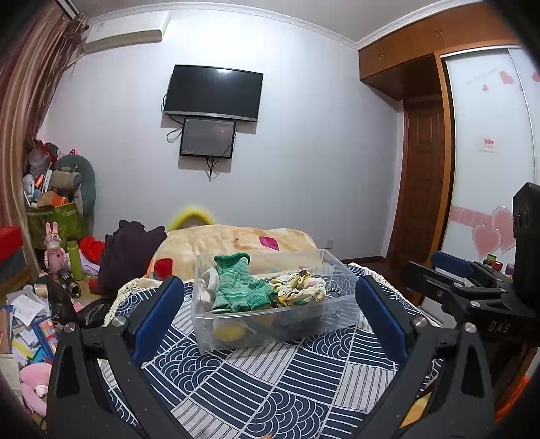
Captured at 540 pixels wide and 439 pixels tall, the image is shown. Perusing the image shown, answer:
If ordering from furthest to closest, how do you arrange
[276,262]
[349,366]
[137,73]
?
[137,73] > [276,262] > [349,366]

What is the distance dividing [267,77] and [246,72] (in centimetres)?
21.0

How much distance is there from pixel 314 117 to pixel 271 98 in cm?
42.0

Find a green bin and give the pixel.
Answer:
(57, 220)

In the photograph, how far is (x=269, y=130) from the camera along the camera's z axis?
1589mm

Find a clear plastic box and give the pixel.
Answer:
[270,332]

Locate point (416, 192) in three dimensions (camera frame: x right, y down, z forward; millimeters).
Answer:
(1586, -276, 1835)

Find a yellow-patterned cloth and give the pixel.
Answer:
(299, 288)

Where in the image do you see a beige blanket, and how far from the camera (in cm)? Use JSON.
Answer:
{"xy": [235, 242], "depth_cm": 82.8}

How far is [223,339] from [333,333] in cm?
16.4

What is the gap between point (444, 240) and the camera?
103.0cm

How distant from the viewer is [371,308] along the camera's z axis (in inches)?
3.55

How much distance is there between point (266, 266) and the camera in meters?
0.400

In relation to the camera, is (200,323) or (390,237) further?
(390,237)

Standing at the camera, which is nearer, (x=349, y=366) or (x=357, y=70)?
(x=349, y=366)

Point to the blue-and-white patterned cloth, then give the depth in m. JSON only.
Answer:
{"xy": [270, 388], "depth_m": 0.185}

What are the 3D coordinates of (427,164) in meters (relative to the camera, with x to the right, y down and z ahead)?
(1.650, -0.565, 1.669)

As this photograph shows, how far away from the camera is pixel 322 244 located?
200.9 centimetres

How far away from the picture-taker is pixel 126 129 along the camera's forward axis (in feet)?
4.021

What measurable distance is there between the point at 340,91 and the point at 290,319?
6.889ft

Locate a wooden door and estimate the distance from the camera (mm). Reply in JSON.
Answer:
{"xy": [422, 202], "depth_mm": 1758}

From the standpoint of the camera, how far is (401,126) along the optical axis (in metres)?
1.947

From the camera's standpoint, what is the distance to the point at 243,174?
161.4 centimetres
